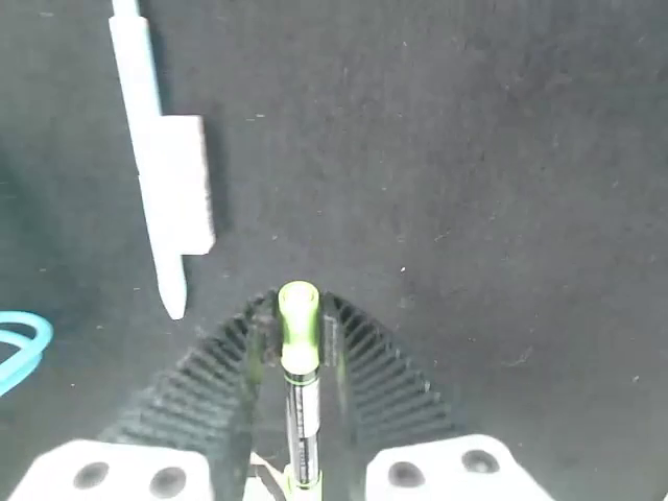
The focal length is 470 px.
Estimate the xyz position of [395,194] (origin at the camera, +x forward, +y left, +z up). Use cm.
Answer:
(22.0, -3.1, 2.3)

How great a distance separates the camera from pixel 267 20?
0.193m

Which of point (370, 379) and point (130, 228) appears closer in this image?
point (370, 379)

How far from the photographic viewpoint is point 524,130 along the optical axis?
20.7 cm

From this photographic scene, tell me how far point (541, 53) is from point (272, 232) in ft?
0.456

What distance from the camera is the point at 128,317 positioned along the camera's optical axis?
0.248 meters

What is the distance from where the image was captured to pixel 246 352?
0.104 metres

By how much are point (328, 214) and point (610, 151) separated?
12.7cm

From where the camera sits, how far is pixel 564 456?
27.6cm

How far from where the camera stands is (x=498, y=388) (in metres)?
0.259

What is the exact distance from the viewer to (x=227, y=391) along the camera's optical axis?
93 millimetres

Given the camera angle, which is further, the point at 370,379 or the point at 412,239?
the point at 412,239

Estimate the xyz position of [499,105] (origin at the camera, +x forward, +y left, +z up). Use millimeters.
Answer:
(203, -73, 59)

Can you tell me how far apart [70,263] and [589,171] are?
250mm

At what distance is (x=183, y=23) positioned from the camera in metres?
0.195

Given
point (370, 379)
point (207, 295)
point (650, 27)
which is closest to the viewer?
point (370, 379)

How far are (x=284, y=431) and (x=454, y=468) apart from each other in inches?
8.51
